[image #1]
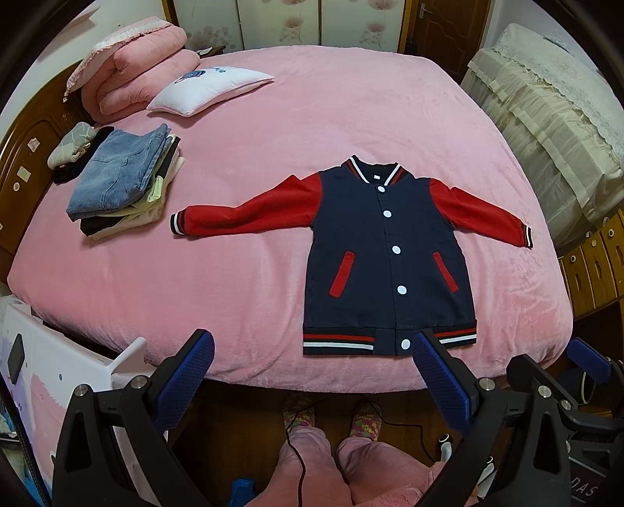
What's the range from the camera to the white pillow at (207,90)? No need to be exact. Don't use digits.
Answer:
sixty-three centimetres
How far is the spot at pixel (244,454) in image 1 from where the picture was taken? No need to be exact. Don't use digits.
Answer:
seventy-one centimetres
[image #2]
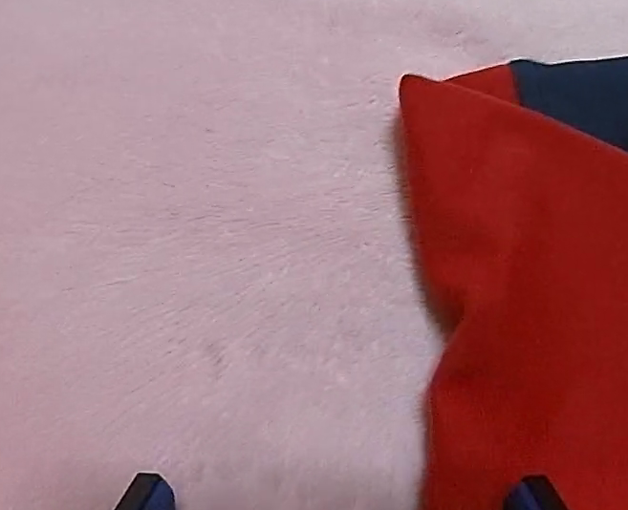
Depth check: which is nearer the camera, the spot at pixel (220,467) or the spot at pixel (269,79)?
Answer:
the spot at pixel (220,467)
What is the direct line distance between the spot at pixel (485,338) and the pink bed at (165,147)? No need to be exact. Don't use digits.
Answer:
ten centimetres
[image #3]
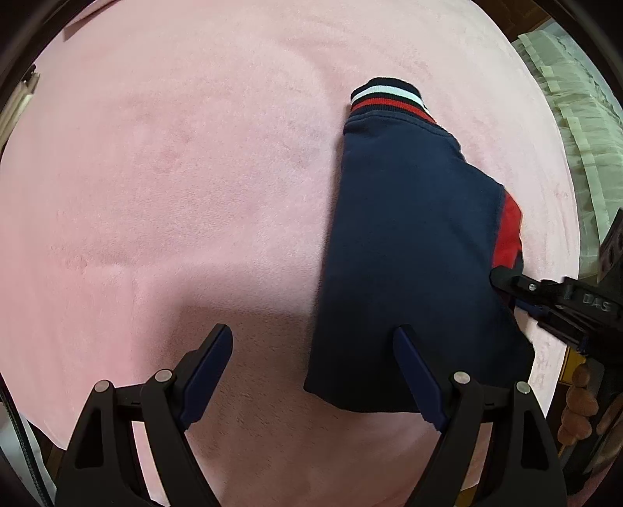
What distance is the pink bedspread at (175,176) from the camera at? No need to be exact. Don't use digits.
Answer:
fourteen centimetres
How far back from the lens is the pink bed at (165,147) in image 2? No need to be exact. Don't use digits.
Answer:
seventeen centimetres
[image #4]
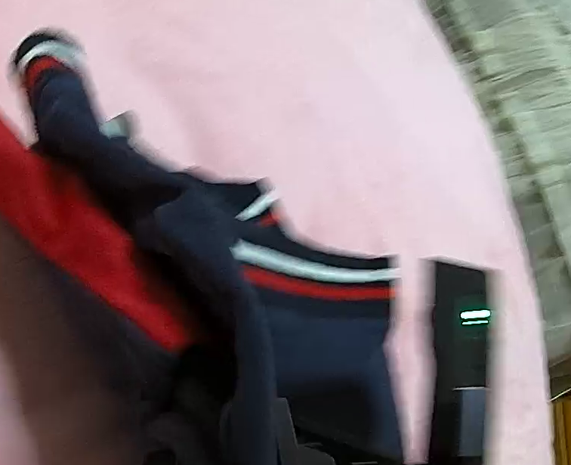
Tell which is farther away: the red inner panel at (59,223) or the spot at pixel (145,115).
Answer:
the spot at pixel (145,115)
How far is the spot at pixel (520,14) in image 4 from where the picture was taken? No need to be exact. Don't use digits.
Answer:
one hundred thirty-nine centimetres
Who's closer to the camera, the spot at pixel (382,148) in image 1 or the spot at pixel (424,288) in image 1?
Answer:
the spot at pixel (424,288) in image 1
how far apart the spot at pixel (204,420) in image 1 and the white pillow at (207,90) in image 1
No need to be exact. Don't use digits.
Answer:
one hundred twenty-five centimetres
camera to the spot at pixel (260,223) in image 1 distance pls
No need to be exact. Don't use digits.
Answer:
forty-seven centimetres
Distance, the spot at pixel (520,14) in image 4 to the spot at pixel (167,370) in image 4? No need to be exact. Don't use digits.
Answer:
one hundred seventy-five centimetres
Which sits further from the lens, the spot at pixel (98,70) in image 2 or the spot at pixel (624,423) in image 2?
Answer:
the spot at pixel (98,70) in image 2
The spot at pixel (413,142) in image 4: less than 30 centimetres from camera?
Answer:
no
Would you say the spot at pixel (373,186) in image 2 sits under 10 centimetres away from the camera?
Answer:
no
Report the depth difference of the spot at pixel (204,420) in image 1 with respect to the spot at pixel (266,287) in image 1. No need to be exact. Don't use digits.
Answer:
thirty-four centimetres
